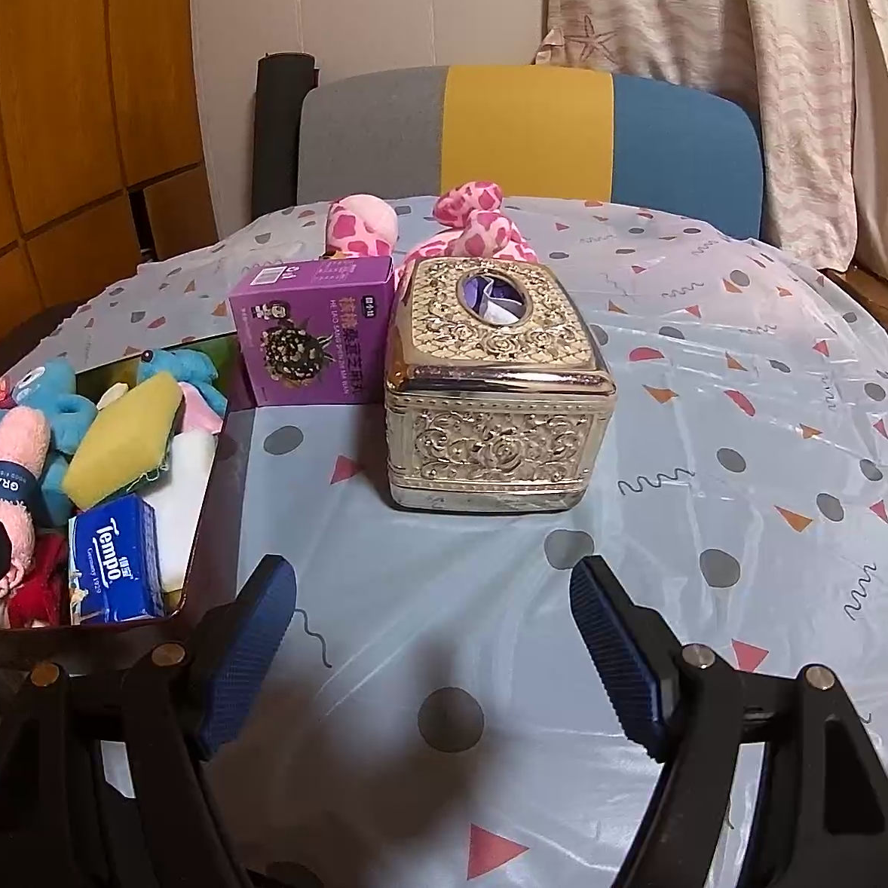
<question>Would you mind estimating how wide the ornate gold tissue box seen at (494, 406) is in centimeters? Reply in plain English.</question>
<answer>The ornate gold tissue box seen at (494, 406) is roughly 11.7 cm across.</answer>
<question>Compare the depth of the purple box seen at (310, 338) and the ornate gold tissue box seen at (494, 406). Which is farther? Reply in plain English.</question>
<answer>Out of the purple box seen at (310, 338) and the ornate gold tissue box seen at (494, 406), the one further from the camera is the purple box.</answer>
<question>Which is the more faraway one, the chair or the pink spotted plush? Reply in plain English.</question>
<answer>Comparing how far the chair and the pink spotted plush are from the camera, the farther is the chair.</answer>
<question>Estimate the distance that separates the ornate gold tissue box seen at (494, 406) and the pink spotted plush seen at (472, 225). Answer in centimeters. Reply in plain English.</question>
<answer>The Euclidean distance from the ornate gold tissue box seen at (494, 406) to the pink spotted plush measures 19.4 cm.</answer>
